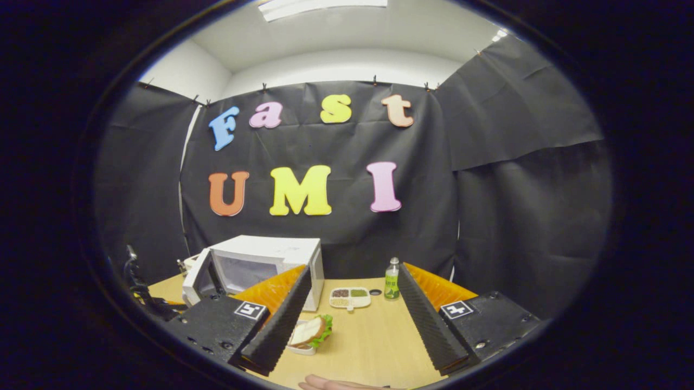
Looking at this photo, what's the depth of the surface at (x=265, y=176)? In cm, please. roughly 91.3 cm
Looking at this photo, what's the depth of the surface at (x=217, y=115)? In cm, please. roughly 84.9 cm
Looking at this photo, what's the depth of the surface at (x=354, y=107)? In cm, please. roughly 95.0 cm
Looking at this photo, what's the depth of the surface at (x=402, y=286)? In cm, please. roughly 12.7 cm
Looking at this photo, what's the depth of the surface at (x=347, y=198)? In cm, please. roughly 91.7 cm
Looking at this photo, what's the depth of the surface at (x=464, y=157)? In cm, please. roughly 76.2 cm
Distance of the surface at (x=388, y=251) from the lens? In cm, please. roughly 89.8 cm
